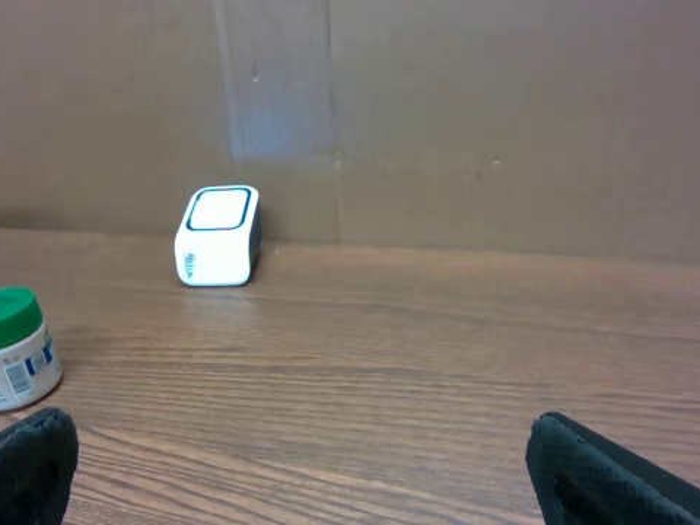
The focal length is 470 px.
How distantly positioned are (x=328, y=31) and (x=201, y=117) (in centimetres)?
20.9

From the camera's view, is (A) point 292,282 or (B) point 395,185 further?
(B) point 395,185

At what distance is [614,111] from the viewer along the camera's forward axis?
0.54 meters

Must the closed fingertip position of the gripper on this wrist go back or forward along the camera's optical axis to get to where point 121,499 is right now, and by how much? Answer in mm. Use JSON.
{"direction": "forward", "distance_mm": 200}

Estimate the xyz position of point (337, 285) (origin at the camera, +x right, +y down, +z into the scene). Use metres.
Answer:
(-0.016, 0.026, 0.558)

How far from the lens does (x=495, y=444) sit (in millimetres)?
338

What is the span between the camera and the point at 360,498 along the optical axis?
299 mm

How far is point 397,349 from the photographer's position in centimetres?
44.1

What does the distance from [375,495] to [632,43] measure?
502 mm

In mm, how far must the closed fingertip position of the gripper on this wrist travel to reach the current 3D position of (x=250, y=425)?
283

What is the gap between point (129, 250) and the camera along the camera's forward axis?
67.8 centimetres

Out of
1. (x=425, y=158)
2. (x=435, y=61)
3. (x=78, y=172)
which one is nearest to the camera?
(x=435, y=61)

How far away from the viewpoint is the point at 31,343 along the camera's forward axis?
1.192 feet

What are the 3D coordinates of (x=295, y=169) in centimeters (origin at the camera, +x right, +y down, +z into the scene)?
(-7.5, -12.6, 63.9)

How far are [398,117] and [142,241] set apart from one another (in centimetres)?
42.6

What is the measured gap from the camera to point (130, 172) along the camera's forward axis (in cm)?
69.9

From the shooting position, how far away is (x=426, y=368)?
1.364 feet

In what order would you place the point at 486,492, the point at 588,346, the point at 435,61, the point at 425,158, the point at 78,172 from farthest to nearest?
the point at 78,172 → the point at 425,158 → the point at 435,61 → the point at 588,346 → the point at 486,492

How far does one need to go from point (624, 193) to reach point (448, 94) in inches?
9.09

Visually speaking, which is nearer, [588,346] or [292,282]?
[588,346]

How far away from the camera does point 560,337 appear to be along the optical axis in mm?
454

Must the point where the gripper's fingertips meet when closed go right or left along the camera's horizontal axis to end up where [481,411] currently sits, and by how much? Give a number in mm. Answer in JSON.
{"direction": "right", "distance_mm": 108}

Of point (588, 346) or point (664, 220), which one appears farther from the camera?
point (664, 220)

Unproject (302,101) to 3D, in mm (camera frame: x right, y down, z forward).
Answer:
(-61, -205, 597)

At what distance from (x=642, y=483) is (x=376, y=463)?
0.909 ft

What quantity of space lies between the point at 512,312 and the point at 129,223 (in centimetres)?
59.0

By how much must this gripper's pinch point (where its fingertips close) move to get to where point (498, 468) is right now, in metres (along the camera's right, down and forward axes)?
(0.106, 0.101, 0.226)
